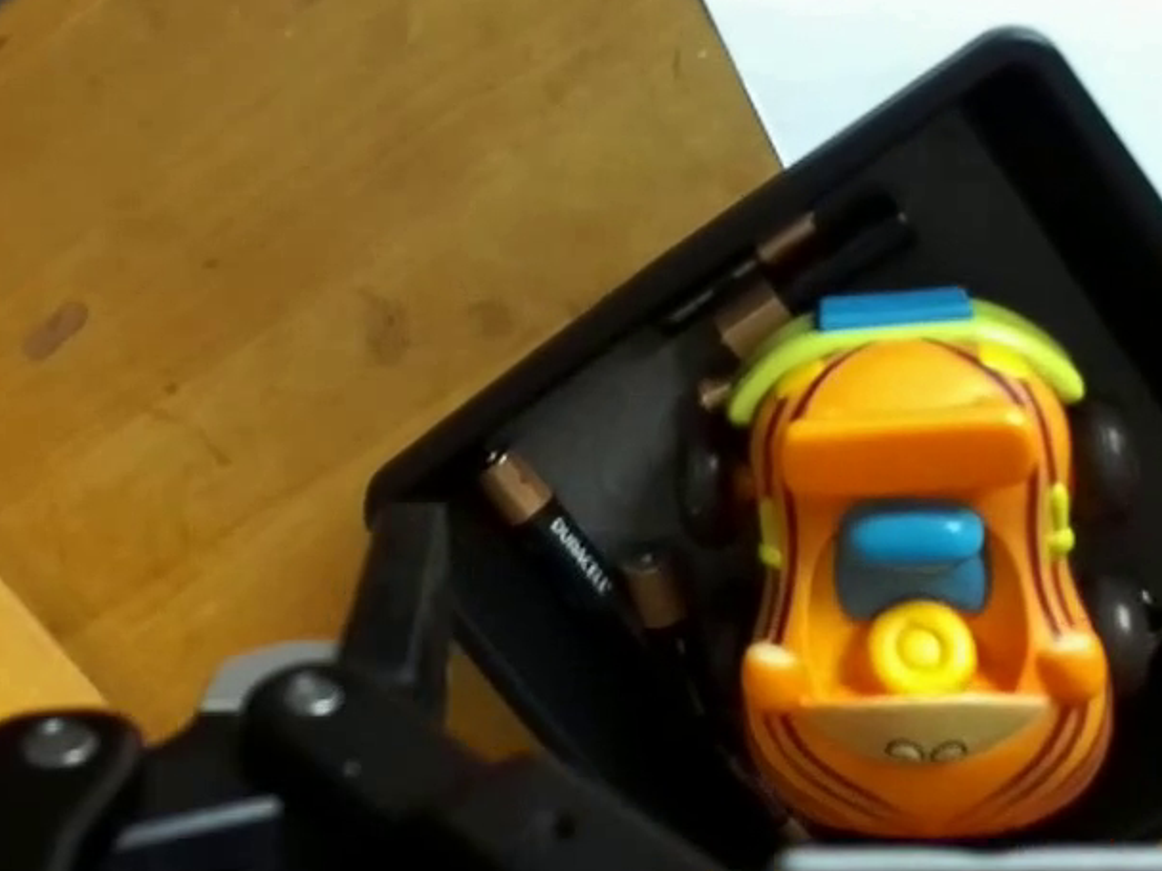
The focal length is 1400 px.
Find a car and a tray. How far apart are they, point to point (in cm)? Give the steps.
Car: at (903, 413), depth ≈ 27.0 cm
Tray: at (1015, 48), depth ≈ 26.4 cm
Difference in the image plane ≈ 7.2 cm
Depth difference = 27.0 - 26.4 = 0.6 cm
Distance = √(difference in the image plane² + depth difference²) = √(7.2² + 0.6²) = 7.2 cm
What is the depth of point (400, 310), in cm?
34.3
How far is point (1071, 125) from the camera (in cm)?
26.9
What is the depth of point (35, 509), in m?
0.36
